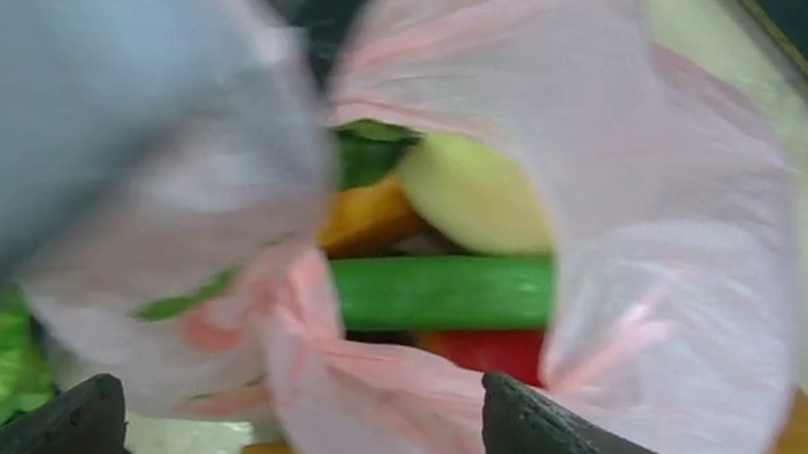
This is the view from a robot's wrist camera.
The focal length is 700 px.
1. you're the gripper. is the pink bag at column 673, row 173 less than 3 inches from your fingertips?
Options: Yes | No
No
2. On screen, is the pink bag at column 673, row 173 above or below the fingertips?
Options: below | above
above
